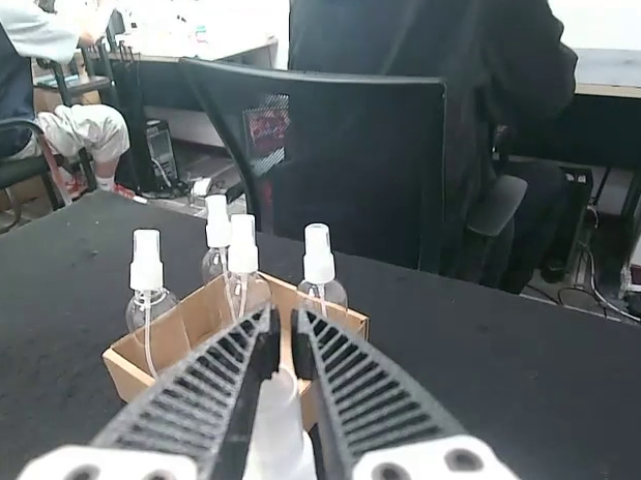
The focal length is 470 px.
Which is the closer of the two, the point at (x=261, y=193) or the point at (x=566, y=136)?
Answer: point at (x=261, y=193)
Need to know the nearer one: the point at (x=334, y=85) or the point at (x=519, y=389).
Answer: point at (x=519, y=389)
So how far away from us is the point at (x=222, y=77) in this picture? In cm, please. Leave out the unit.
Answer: 63.6
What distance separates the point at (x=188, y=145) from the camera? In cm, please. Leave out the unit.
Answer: 246.2
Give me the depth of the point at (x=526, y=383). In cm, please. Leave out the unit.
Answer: 37.5
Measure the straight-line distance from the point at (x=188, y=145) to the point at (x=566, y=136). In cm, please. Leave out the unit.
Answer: 176.6
